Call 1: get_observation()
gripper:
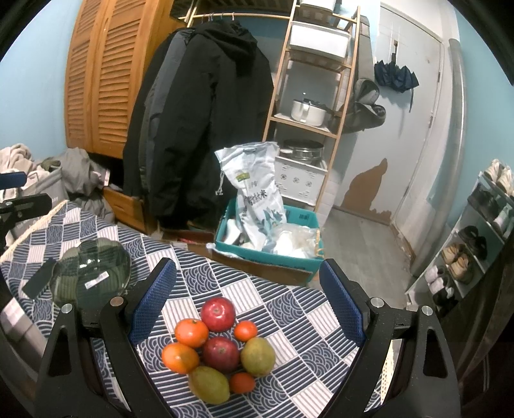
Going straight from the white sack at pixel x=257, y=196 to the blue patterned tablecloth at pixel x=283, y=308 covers 38 cm.
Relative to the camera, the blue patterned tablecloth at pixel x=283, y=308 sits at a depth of 41 cm.
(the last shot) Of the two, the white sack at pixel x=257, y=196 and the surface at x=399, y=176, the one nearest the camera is the white sack at pixel x=257, y=196.
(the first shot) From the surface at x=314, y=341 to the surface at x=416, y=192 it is 165 cm.
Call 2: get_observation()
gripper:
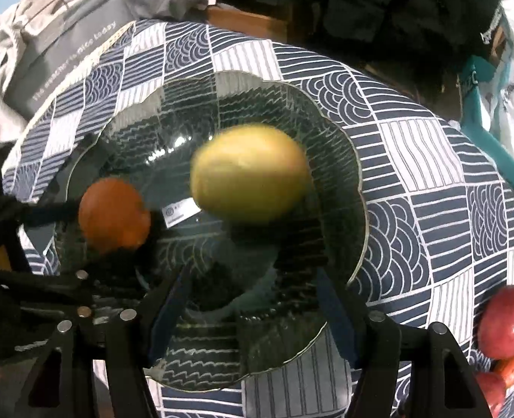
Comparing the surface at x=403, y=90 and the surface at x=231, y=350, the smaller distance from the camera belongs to the surface at x=231, y=350.
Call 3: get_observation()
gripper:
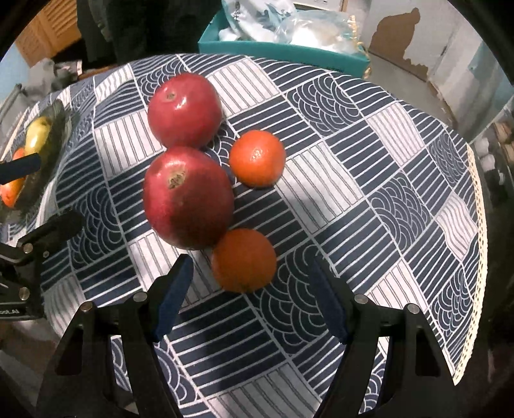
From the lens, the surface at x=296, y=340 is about 12 cm away.
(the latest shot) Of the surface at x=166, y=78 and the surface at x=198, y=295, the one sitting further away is the surface at x=166, y=78.
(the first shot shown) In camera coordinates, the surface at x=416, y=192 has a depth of 125 cm.
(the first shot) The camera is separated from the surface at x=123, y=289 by 36 cm.
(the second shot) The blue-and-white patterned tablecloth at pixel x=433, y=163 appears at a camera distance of 16 cm.
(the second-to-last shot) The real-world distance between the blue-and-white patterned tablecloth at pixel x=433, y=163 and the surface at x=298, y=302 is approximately 16 cm.
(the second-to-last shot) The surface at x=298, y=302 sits 15 cm from the camera.
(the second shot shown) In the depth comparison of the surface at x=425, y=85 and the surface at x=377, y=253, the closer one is the surface at x=377, y=253.
